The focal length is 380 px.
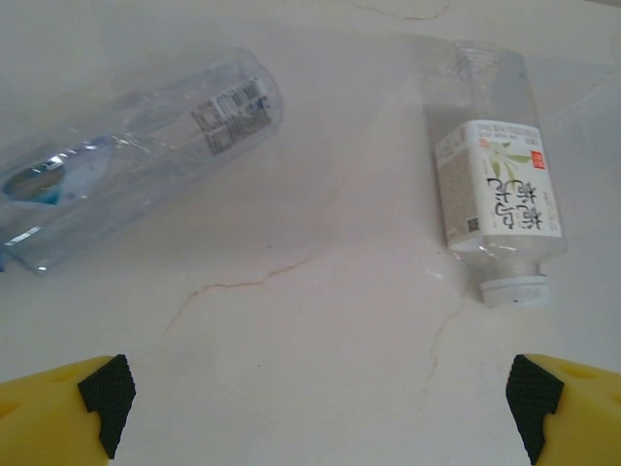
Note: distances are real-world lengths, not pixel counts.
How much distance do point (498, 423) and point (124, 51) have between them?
1.127 feet

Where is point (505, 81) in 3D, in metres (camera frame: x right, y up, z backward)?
(0.161, 0.125, -0.313)

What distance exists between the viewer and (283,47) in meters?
0.285

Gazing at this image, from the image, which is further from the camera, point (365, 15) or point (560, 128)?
point (560, 128)

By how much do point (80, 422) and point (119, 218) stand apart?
0.139 metres

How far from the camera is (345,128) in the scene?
279mm

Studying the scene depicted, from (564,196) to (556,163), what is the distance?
0.104ft

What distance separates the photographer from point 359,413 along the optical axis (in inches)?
8.78

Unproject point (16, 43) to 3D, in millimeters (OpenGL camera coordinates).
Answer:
(-177, 113, -226)

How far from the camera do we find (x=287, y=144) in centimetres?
26.1

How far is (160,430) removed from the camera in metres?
0.191

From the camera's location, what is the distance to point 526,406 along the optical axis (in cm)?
8.6

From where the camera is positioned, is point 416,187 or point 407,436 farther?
point 416,187

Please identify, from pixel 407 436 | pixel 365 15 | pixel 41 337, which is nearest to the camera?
pixel 41 337

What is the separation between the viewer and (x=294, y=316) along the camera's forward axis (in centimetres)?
22.8

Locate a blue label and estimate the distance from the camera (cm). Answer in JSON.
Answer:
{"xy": [83, 171], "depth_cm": 17.2}

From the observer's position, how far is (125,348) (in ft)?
0.646

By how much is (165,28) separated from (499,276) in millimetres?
278
